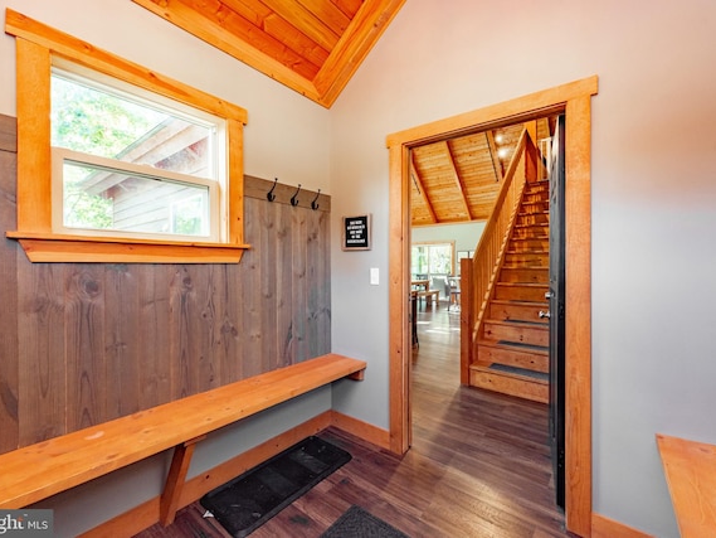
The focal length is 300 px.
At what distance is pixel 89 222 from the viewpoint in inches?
58.5

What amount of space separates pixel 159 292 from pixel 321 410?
1497mm

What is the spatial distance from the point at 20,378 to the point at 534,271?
439 centimetres

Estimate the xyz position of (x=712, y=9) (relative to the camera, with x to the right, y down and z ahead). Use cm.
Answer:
(142, -104, 117)

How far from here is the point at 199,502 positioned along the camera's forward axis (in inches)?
68.0

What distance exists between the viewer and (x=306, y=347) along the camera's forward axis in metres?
2.34

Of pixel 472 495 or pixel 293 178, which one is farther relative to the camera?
pixel 293 178

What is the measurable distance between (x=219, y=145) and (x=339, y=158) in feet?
2.92

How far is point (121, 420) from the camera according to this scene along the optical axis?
1.48m

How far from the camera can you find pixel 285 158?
221 centimetres

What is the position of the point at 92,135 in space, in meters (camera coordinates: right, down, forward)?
(-1.27, -0.64, 1.51)

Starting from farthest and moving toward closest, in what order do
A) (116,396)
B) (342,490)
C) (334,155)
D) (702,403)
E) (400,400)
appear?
(334,155) → (400,400) → (342,490) → (116,396) → (702,403)

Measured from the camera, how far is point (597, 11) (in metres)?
1.38

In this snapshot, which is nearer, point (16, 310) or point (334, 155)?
point (16, 310)

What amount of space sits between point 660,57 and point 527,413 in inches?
103

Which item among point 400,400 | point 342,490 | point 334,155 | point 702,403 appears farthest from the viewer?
point 334,155

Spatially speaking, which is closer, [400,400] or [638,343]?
[638,343]

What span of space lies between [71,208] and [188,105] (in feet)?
2.65

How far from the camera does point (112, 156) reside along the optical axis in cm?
155

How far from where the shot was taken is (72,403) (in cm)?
138

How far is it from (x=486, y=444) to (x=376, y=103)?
263cm

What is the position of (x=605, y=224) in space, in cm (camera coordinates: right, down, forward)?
(116, -21, 138)

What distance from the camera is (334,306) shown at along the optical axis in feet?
8.21
